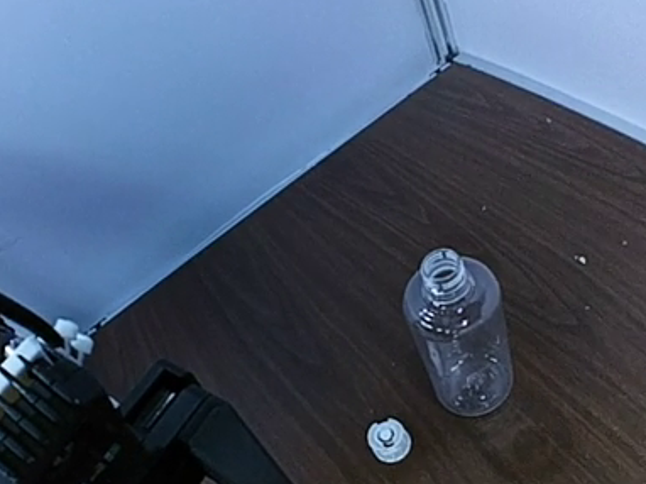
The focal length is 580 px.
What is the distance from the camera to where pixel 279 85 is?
731 millimetres

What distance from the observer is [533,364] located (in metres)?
0.47

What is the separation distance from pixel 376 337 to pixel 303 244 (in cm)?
16.5

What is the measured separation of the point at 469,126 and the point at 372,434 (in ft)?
1.35

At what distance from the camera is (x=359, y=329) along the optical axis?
560 mm

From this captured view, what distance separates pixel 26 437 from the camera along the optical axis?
0.458ft

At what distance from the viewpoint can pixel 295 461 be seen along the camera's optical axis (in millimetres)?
488

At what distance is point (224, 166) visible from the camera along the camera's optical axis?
0.74 m

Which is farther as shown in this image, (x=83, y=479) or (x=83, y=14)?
(x=83, y=14)

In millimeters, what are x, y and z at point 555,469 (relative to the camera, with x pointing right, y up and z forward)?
(185, -178, 404)

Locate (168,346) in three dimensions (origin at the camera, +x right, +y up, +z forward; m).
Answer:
(-0.175, -0.120, 0.632)

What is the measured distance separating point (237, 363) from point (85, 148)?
0.30 m

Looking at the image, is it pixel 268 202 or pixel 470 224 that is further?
pixel 268 202

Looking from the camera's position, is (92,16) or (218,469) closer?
(218,469)

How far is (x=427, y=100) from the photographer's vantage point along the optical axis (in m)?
0.76

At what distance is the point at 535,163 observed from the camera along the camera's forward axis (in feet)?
2.03

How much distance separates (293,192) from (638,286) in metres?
0.43
